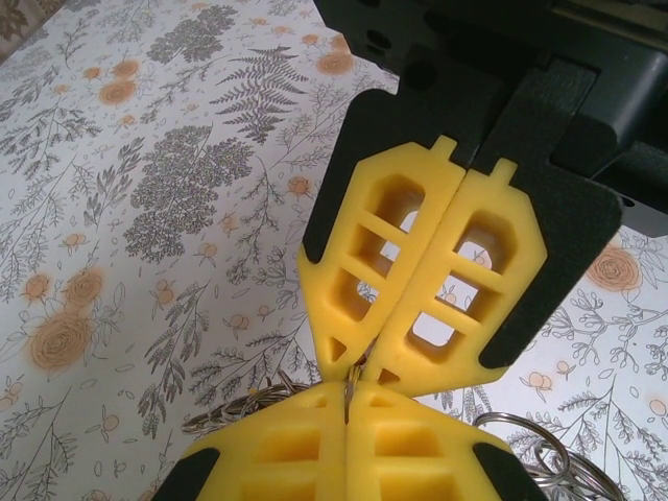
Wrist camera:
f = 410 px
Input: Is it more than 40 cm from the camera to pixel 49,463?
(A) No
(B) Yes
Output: A
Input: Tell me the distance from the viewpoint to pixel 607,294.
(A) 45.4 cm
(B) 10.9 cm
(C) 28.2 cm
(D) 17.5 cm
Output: C
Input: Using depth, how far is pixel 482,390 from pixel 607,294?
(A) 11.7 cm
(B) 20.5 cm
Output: A
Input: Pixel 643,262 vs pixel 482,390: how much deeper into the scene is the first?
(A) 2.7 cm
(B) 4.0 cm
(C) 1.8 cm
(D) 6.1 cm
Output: B
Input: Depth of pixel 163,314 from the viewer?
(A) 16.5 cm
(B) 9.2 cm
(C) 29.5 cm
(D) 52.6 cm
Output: C
